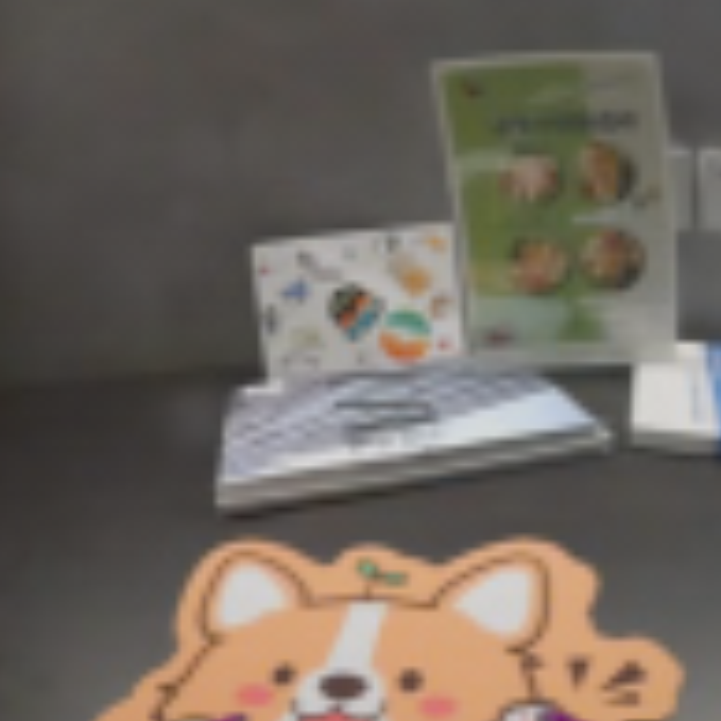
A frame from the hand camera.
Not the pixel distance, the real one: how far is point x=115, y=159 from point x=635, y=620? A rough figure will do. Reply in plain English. The distance is about 714 millimetres.
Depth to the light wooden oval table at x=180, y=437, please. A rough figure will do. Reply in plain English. No light wooden oval table in view, so I can't say.
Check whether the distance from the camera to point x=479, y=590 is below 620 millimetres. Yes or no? yes
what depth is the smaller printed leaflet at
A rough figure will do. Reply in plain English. I'd say 683 millimetres.
